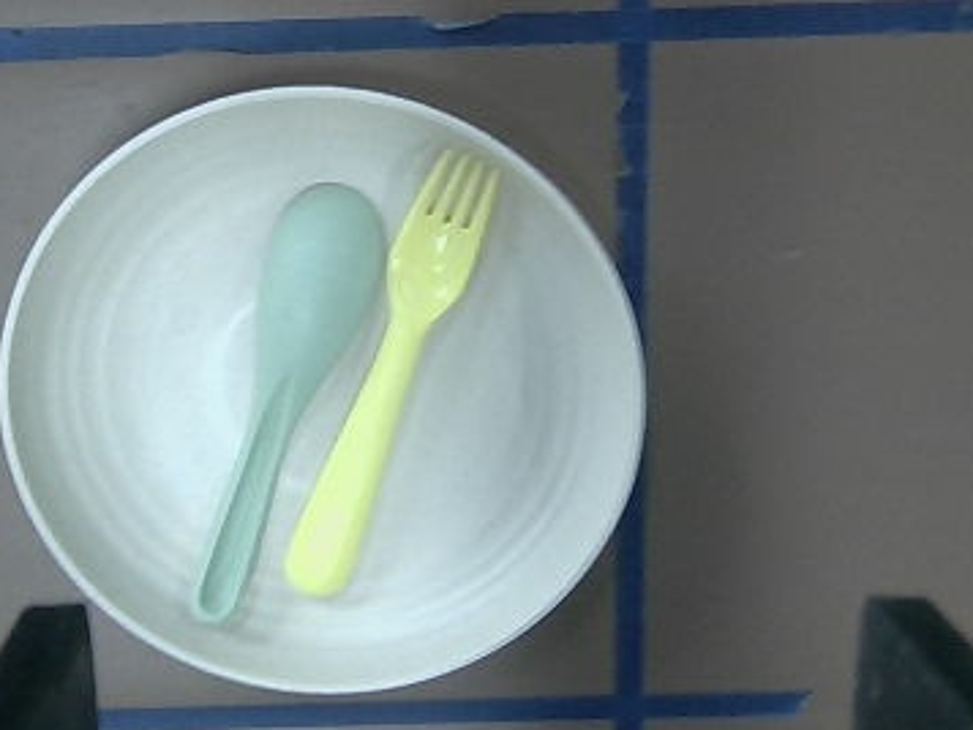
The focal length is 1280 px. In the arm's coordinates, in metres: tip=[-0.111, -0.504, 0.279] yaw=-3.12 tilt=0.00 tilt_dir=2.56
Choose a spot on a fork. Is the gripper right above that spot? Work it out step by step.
Fork: pixel (442, 235)
Going straight down, the gripper lands at: (433, 278)
Offset right in the picture ≈ 0.002 m
Offset up in the picture ≈ 0.014 m
Picture right, in the arm's axes = (cos(yaw), sin(yaw)) = (cos(-3.12), sin(-3.12)) = (-1.000, -0.022)
Picture up, in the arm's axes = (-sin(yaw), cos(yaw)) = (0.022, -1.000)
Move = offset right × picture right + offset up × picture up = 0.002 × (-1.000, -0.022) + 0.014 × (0.022, -1.000) = (-0.002, -0.014) m
Goal = tip + move = (-0.111, -0.504) + (-0.002, -0.014) = (-0.113, -0.518) m
Distance to move = √((-0.002)² + (-0.014)²) = 0.014 m
Lined up (within 0.02 m)? 0.014 < 0.02, so yes
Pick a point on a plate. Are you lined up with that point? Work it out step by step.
Plate: pixel (126, 363)
Going straight down, the gripper lands at: (433, 278)
Offset right in the picture ≈ -0.102 m
Offset up in the picture ≈ -0.030 m
Picture right, in the arm's axes = (cos(yaw), sin(yaw)) = (cos(-3.12), sin(-3.12)) = (-1.000, -0.022)
Picture up, in the arm's axes = (-sin(yaw), cos(yaw)) = (0.022, -1.000)
Move = offset right × picture right + offset up × picture up = -0.102 × (-1.000, -0.022) + (-0.030) × (0.022, -1.000) = (0.101, 0.032) m
Goal = tip + move = (-0.111, -0.504) + (0.101, 0.032) = (-0.010, -0.472) m
Distance to move = √(0.101² + 0.032²) = 0.106 m
Lined up (within 0.02 m)? 0.106 ≥ 0.02, so no
